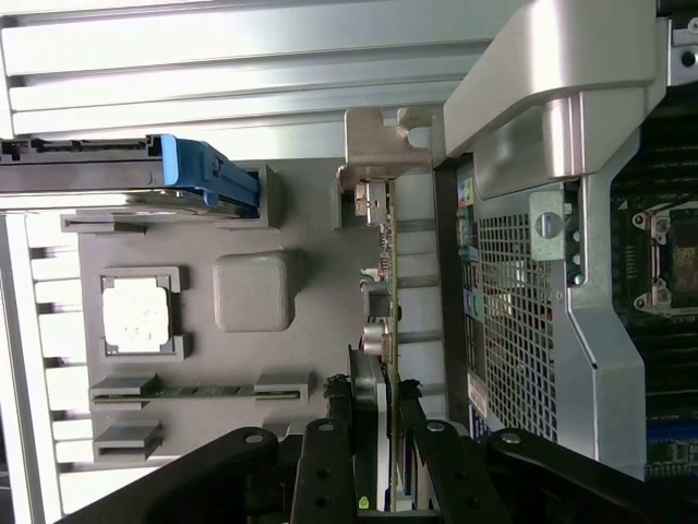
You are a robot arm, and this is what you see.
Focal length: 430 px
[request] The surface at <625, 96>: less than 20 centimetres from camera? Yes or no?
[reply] Yes
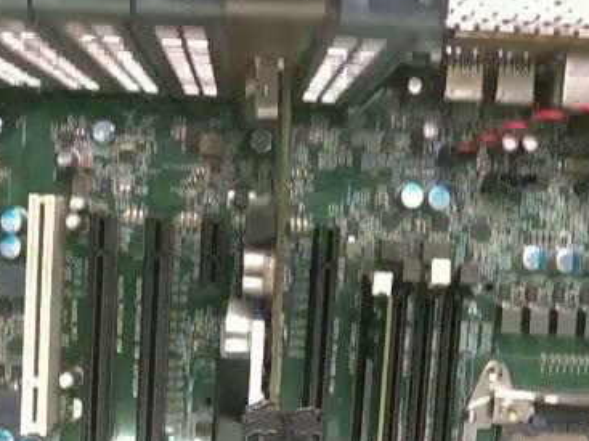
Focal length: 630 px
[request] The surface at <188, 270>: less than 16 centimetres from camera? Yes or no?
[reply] No
